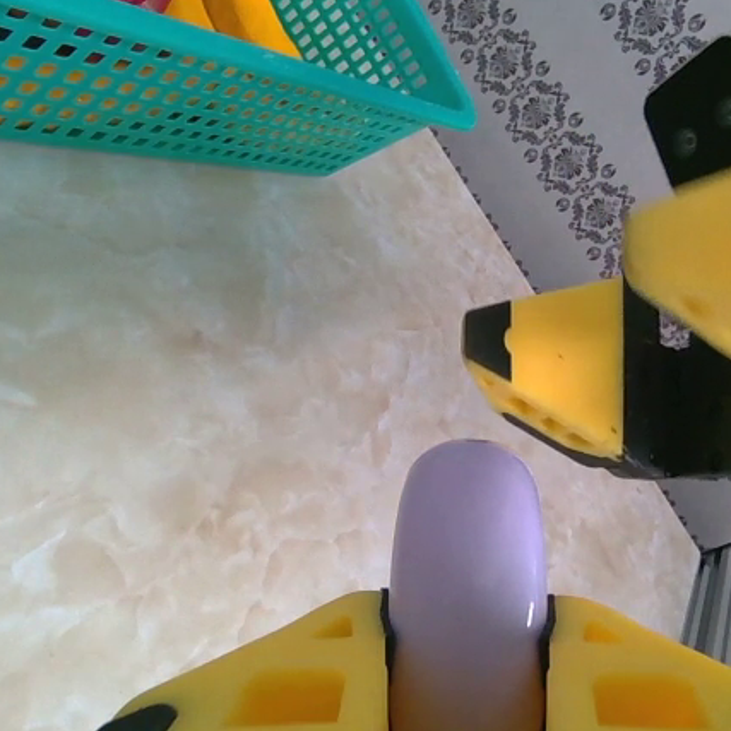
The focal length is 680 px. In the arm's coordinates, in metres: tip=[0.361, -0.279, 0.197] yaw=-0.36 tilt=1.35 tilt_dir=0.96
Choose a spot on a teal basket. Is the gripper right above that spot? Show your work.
Teal basket: at (41, 60)
Spot straight below the gripper: (468, 636)
Error right in the picture ≈ -0.107 m
Error up in the picture ≈ 0.205 m
Picture right, in the arm's axes = (cos(yaw), sin(yaw)) = (cos(-0.36), sin(-0.36)) = (0.936, -0.352)
Picture up, in the arm's axes = (-sin(yaw), cos(yaw)) = (0.352, 0.936)
Move = error right × picture right + error up × picture up = -0.107 × (0.936, -0.352) + 0.205 × (0.352, 0.936) = (-0.028, 0.230) m
New position = tip + move = (0.361, -0.279) + (-0.028, 0.230) = (0.333, -0.049) m
Distance to move = √((-0.028)² + 0.230²) = 0.232 m
Lined up (within 0.02 m)? 0.232 ≥ 0.02, so no
